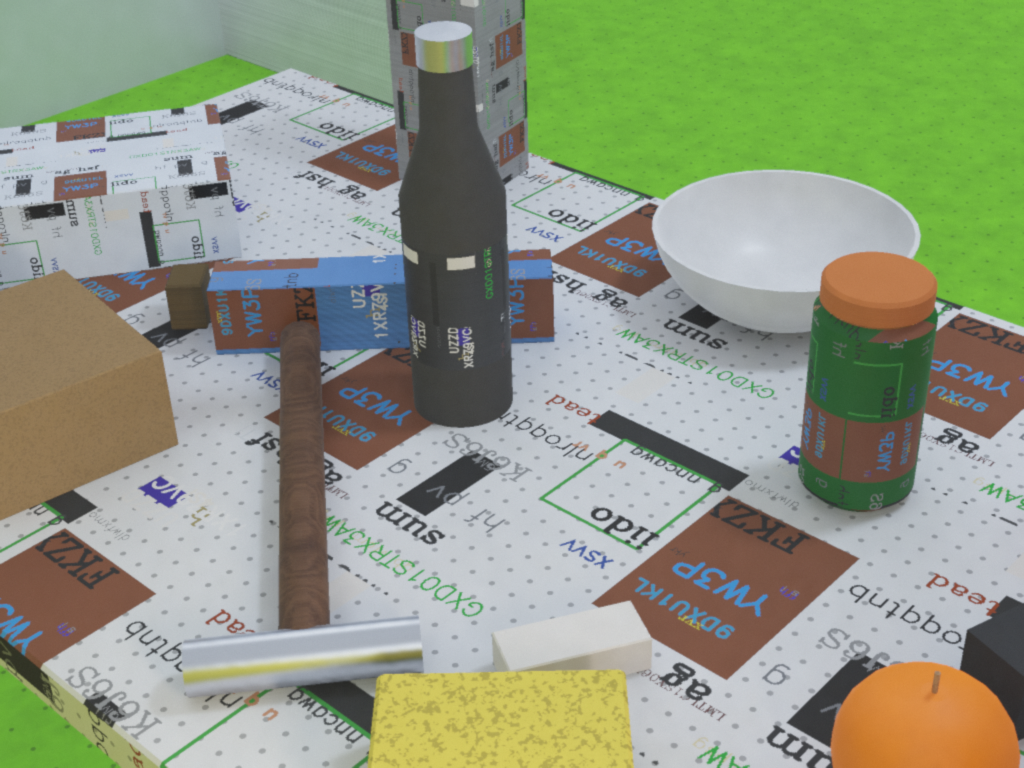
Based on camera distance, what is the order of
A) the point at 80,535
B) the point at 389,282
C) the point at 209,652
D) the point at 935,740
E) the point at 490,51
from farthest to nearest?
1. the point at 490,51
2. the point at 389,282
3. the point at 80,535
4. the point at 209,652
5. the point at 935,740

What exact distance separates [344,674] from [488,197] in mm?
271

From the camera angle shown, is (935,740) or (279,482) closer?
(935,740)

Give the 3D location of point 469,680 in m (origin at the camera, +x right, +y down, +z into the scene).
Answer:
(-0.018, 0.129, 0.654)

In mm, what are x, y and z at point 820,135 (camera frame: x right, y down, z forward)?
(667, -537, 3257)

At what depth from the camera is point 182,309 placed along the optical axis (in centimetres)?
98.1

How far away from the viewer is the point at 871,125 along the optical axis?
329.3cm

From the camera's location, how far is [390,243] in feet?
3.56

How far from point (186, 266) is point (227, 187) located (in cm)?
7.8

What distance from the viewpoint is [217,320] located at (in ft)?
3.11

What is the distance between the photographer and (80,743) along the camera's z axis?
182.7 centimetres

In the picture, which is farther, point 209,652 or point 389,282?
point 389,282

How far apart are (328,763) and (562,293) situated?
0.43 metres

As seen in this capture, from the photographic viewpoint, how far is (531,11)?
3.97 metres

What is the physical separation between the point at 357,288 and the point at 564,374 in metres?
0.14

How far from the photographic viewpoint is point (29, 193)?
102.7cm

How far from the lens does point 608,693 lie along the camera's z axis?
2.118 feet

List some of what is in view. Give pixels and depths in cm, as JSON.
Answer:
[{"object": "bowl", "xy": [772, 241], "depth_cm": 103.8}]
